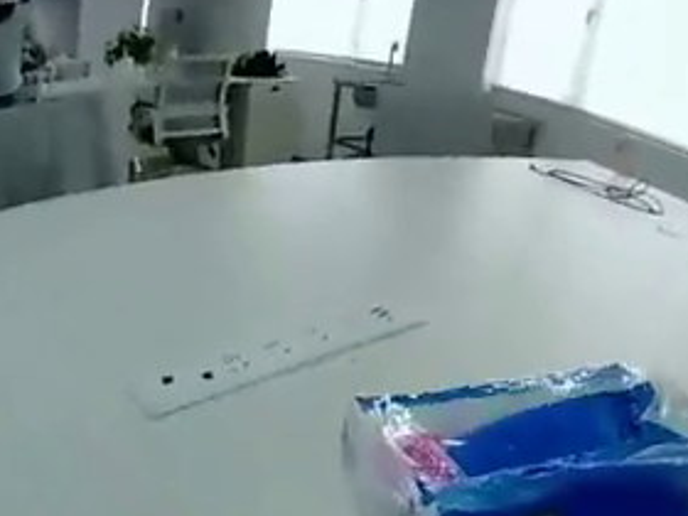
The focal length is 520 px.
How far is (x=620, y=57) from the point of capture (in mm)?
2160

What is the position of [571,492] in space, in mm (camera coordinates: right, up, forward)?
(60, -61, 118)

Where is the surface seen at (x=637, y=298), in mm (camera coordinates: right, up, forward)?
(426, -46, 669)

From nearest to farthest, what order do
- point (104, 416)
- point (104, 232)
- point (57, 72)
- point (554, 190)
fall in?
point (104, 416), point (104, 232), point (554, 190), point (57, 72)

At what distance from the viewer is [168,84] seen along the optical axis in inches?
114.35

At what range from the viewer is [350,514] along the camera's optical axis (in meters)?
0.29

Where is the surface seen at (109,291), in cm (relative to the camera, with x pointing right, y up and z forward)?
(-25.6, -2.7, 52.3)

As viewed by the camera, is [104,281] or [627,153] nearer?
[104,281]

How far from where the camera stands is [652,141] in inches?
81.88

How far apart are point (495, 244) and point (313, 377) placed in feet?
1.50

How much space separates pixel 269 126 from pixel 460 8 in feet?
4.65

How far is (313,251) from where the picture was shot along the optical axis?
665mm

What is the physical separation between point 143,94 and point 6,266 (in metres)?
2.73

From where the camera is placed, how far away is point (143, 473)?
303 mm

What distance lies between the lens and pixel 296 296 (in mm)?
549

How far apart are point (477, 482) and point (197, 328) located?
1.287 feet

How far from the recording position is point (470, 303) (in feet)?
1.90

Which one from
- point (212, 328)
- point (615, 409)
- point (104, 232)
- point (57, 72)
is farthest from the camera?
point (57, 72)

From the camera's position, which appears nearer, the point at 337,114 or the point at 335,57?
the point at 337,114

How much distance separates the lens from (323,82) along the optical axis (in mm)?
3773

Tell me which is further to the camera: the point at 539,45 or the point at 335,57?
the point at 335,57

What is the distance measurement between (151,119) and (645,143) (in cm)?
269.4

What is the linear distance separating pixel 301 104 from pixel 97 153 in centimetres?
284.3
